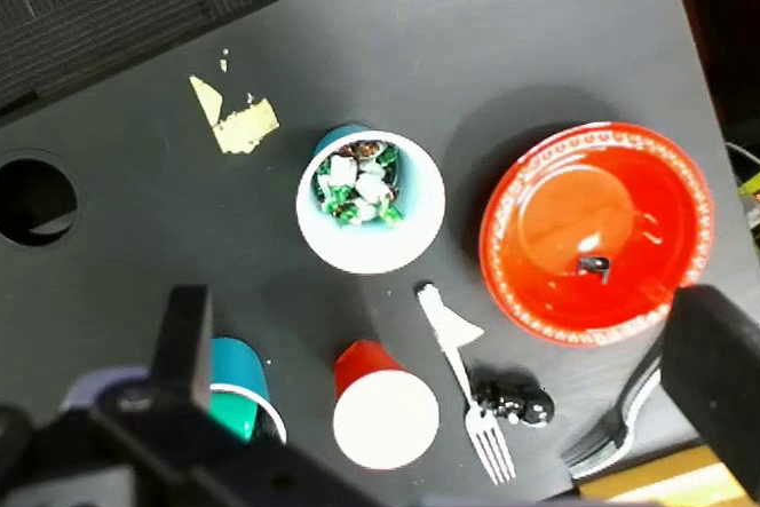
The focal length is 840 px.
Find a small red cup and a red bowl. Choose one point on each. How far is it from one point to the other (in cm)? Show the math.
Small red cup: at (386, 413), depth: about 61.0 cm
Red bowl: at (557, 208), depth: about 69.2 cm
Offset across the image: about 21.3 cm
Depth offset = 69.2 - 61.0 = 8.2 cm
Straight-line distance = sqrt(offset across the image^2 + depth offset^2) = sqrt(21.3^2 + 8.2^2) = 22.8 cm
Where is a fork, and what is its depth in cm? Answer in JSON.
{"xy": [479, 417], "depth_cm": 73.8}
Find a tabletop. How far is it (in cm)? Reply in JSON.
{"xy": [133, 230], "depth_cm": 68.6}
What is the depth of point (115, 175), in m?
0.672
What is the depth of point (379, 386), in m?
0.606
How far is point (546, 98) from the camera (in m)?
0.664
